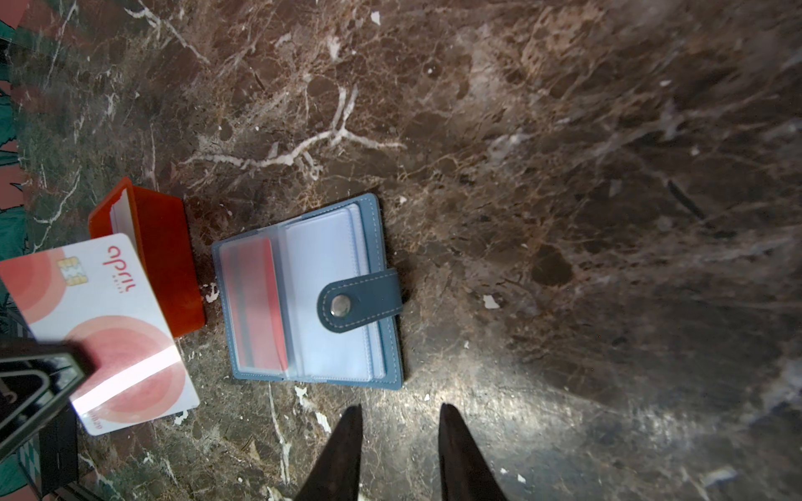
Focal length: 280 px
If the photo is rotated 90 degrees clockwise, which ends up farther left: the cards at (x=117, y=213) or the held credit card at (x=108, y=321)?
The held credit card.
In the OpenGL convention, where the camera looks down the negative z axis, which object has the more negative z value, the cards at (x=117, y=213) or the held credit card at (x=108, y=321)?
The cards.
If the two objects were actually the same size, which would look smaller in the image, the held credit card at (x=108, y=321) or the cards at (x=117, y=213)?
The cards.
